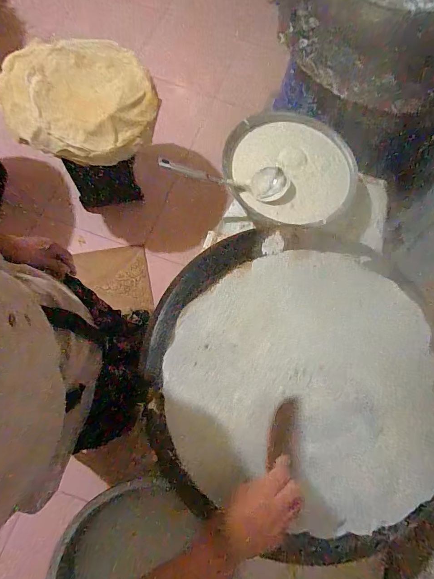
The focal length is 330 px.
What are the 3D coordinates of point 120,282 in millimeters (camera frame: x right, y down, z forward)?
(-394, -26, 1353)

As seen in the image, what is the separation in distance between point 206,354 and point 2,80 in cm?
108.4

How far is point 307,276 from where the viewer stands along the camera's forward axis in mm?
588

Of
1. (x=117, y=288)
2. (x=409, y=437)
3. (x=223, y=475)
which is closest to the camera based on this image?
(x=223, y=475)

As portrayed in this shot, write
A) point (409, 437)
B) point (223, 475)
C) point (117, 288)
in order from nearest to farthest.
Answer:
point (223, 475) < point (409, 437) < point (117, 288)

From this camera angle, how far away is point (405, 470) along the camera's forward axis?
1.670ft

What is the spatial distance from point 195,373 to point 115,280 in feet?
3.02

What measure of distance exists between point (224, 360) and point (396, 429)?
299 mm

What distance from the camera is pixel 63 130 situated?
993 mm

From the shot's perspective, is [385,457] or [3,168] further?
[3,168]

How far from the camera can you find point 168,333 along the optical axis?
0.55 meters

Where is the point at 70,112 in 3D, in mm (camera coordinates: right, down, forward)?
(-442, -532, 1014)

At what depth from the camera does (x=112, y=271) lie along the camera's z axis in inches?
53.64

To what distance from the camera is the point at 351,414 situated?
0.52m

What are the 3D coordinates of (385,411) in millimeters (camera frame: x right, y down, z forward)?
(276, 200, 533)

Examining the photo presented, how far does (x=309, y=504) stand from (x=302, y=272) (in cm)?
36.1

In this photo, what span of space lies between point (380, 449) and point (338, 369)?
0.14 m

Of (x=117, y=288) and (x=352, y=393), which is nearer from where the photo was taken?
(x=352, y=393)

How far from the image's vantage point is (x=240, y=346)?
54.7cm

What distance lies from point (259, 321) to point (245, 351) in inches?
2.24

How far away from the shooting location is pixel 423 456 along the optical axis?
0.52 m

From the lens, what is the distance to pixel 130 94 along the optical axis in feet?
3.44
